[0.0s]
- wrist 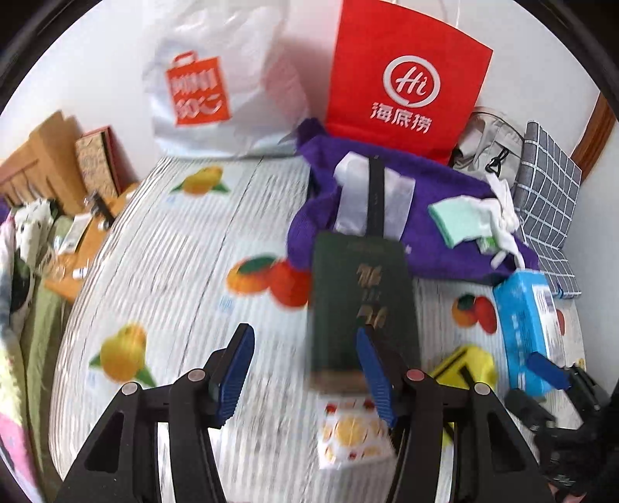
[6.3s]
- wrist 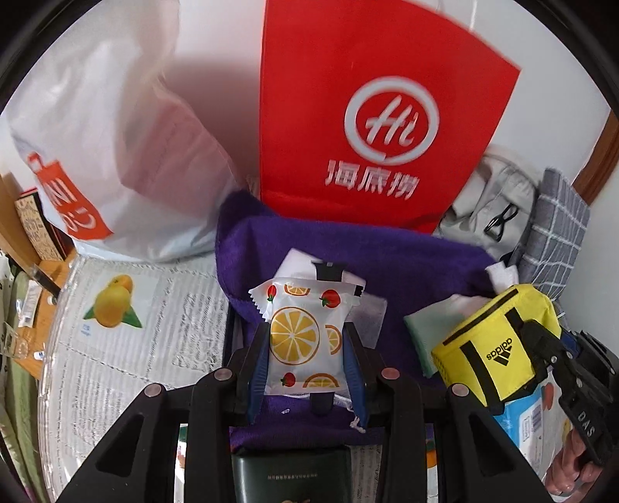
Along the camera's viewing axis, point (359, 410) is 70 mm out.
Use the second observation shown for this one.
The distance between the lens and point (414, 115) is 155 mm.
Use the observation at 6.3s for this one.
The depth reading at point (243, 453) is 112 mm.
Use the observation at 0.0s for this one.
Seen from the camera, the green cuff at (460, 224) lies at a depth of 269 mm.
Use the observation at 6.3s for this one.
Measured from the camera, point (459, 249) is 276 mm away.
